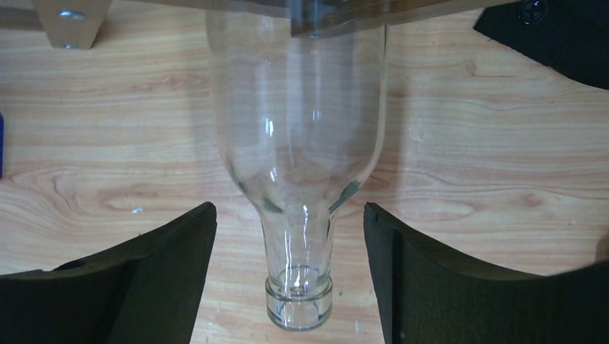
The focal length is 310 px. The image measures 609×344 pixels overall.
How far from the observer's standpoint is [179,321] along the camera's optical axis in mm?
104

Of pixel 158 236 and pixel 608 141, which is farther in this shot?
pixel 608 141

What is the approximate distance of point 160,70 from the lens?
0.644 ft

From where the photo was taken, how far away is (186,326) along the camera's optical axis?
110 millimetres

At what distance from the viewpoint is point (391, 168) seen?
185mm

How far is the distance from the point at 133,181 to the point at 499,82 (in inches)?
9.49

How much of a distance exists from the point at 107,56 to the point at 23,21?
0.04m

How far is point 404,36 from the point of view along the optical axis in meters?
0.17

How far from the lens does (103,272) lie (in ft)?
0.22

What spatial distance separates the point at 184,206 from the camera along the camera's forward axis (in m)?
0.22

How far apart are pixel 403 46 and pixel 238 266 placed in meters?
0.18

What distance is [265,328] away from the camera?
234mm

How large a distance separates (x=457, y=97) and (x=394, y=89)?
0.112 ft

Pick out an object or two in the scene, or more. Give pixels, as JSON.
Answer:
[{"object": "wine bottle", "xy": [298, 143]}]

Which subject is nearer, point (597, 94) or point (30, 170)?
point (597, 94)

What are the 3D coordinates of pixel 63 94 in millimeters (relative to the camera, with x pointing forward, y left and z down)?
(214, 167, -53)

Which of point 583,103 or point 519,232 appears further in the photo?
point 519,232

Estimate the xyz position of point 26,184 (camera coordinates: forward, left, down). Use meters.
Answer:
(0.241, 0.218, 0.011)
